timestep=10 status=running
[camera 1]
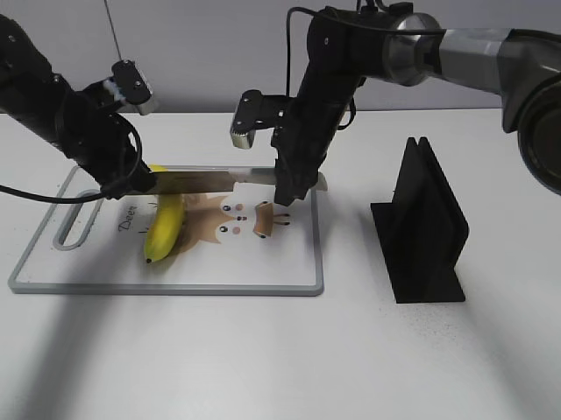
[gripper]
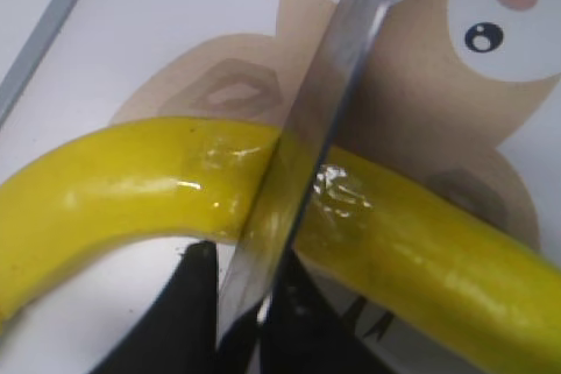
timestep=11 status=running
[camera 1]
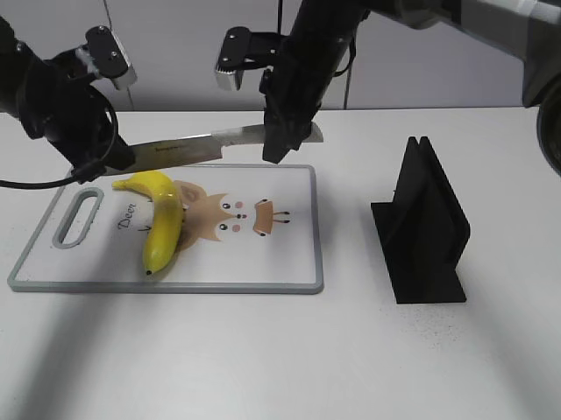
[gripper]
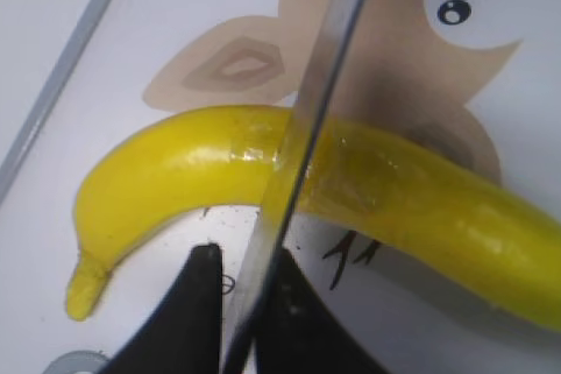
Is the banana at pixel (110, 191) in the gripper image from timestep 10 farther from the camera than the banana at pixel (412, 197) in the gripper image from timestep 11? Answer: no
